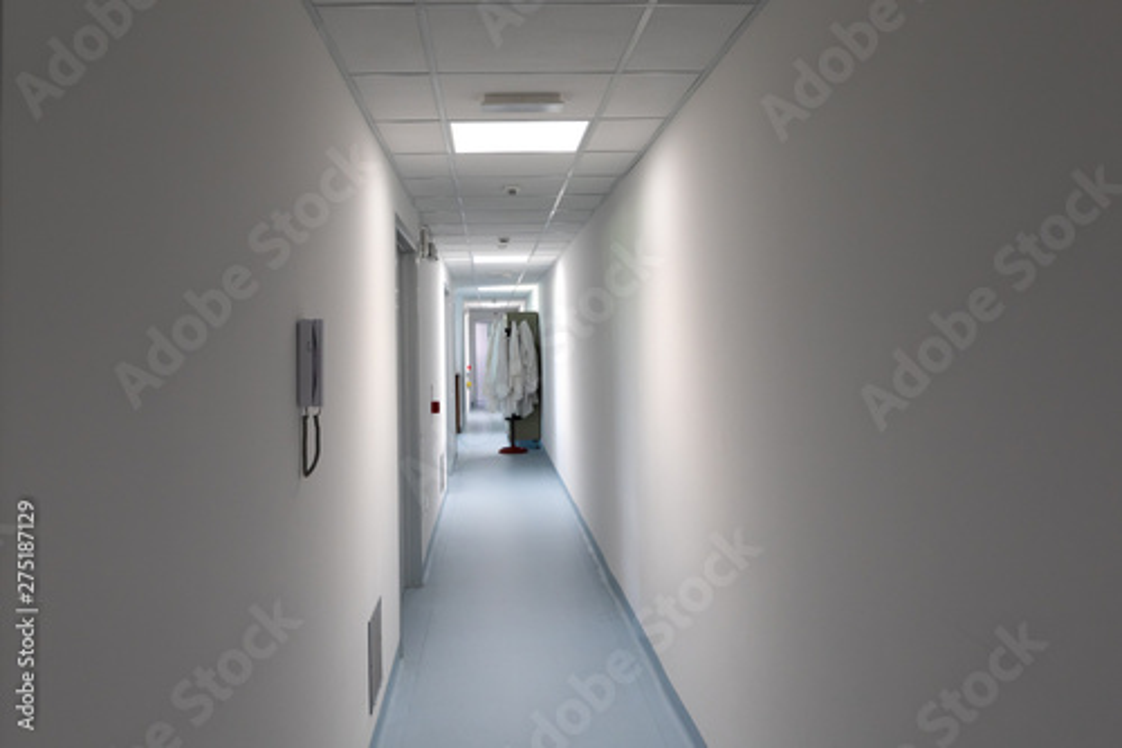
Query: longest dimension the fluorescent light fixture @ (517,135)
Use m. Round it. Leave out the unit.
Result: 0.6
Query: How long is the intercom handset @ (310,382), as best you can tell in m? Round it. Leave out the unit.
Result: 0.4
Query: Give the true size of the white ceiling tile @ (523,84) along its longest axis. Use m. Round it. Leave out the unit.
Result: 0.6
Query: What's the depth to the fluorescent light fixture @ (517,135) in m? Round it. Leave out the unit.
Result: 3.8
